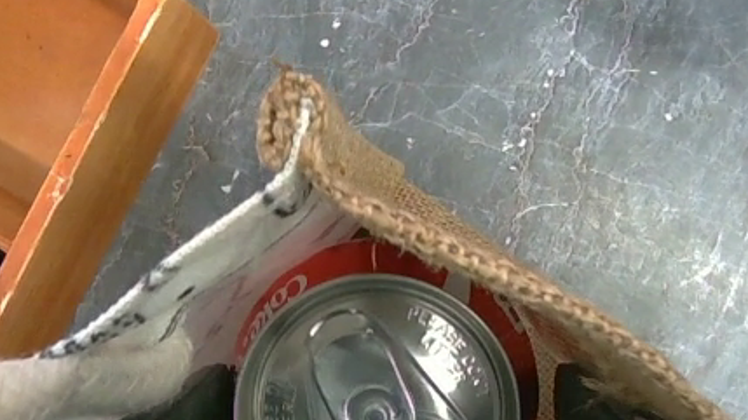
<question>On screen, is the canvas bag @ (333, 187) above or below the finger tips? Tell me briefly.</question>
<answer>The canvas bag @ (333, 187) appears above the finger tips in the image.</answer>
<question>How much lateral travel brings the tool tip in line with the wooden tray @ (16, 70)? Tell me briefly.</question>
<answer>13.1 centimeters to the left, roughly.</answer>
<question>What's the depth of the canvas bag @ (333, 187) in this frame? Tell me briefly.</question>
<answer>I'd estimate 8.3 centimeters.</answer>
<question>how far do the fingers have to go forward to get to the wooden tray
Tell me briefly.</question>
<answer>Something like 12.9 centimeters.</answer>
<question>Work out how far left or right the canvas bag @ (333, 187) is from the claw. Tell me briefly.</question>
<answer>My estimate is 0.6 centimeters to the left.</answer>
